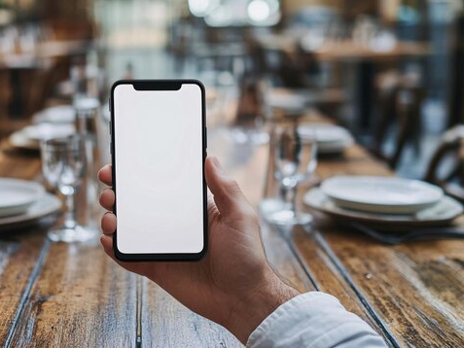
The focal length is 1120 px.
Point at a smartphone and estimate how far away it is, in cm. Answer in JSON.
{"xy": [159, 169], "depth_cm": 91.4}
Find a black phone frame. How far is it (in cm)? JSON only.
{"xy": [204, 195], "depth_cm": 90.2}
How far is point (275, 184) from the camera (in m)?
1.228
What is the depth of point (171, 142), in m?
0.909
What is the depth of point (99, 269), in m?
1.029
